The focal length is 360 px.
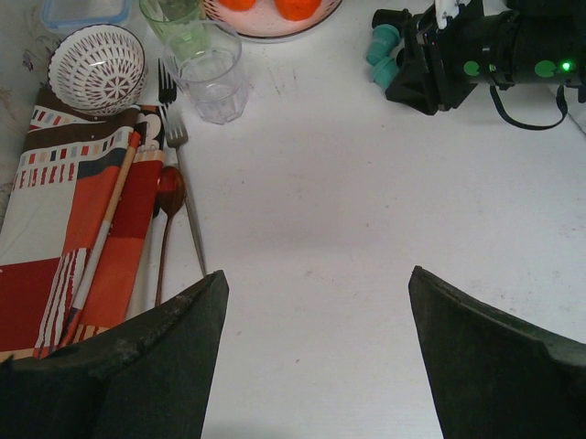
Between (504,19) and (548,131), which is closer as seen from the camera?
(504,19)

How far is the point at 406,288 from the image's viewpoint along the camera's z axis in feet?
1.23

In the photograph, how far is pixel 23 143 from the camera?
46.0 centimetres

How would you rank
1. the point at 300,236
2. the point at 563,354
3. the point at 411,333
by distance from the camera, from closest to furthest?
the point at 563,354, the point at 411,333, the point at 300,236

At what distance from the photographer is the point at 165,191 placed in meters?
0.41

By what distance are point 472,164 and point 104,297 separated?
429 mm

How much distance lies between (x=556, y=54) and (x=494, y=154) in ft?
0.54

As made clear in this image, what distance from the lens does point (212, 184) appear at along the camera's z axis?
42.1 centimetres

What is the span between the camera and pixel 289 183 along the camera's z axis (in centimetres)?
41.7

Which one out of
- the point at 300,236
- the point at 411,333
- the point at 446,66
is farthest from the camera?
the point at 300,236

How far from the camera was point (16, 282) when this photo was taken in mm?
383

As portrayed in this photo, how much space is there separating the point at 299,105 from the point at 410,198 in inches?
6.96

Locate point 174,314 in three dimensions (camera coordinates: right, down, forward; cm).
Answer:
(-3.2, 2.5, 9.6)

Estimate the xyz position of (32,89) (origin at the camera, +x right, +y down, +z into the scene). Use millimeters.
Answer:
(-355, -179, 481)

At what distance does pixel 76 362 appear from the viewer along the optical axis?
0.199 feet

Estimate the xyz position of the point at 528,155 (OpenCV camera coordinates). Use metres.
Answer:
(0.274, -0.076, 0.415)

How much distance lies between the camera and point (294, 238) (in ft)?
1.30

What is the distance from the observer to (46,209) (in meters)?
0.41

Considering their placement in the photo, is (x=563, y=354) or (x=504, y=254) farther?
(x=504, y=254)

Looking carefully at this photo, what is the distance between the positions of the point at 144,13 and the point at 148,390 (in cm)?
44.9

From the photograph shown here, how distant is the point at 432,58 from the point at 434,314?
303 millimetres

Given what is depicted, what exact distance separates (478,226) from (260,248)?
24.1cm

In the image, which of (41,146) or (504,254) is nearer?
(504,254)
